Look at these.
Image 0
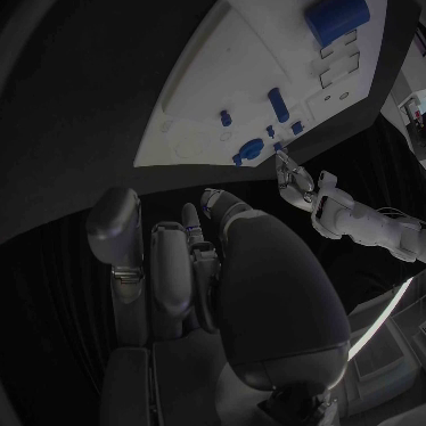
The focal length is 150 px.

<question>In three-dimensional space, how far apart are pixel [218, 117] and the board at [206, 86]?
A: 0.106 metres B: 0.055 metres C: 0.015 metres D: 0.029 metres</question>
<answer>B</answer>
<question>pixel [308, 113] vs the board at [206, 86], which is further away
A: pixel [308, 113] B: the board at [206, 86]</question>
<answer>A</answer>
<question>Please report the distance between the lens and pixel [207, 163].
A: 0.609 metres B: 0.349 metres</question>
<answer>B</answer>
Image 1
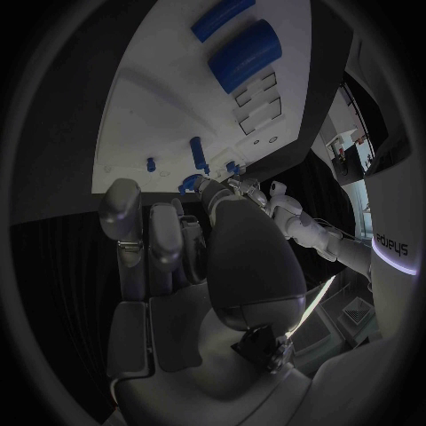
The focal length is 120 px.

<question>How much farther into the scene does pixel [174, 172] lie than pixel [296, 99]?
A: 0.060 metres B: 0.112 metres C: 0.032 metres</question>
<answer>B</answer>
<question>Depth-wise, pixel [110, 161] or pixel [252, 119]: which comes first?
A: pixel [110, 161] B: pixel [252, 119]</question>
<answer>A</answer>
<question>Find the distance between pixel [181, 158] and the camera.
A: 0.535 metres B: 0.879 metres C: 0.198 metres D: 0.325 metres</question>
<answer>C</answer>
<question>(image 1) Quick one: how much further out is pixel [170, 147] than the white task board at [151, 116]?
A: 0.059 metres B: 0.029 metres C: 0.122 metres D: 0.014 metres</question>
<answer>A</answer>
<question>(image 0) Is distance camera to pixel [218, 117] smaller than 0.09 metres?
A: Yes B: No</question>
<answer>B</answer>
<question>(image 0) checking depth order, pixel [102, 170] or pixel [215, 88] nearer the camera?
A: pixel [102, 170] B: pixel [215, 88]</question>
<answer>B</answer>
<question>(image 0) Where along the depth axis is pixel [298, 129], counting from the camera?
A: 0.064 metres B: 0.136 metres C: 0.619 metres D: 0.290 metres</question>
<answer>D</answer>
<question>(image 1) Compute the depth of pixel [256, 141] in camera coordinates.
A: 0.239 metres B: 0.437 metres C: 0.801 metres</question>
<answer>A</answer>
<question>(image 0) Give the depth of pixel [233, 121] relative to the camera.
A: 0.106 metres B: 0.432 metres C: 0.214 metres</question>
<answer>C</answer>
